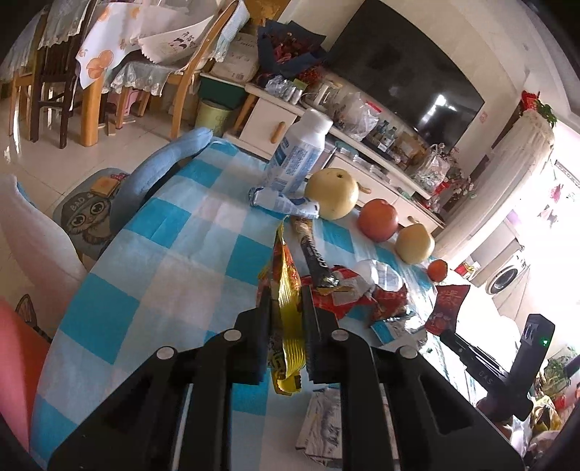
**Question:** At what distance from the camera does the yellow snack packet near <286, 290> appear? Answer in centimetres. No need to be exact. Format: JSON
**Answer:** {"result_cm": 11}

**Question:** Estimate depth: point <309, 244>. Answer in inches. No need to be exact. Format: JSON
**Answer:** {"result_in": 10}

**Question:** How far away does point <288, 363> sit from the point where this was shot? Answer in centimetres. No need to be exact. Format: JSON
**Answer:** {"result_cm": 9}

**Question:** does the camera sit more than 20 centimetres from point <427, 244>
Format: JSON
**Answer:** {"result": true}

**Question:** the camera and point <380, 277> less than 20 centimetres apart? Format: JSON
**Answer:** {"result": false}

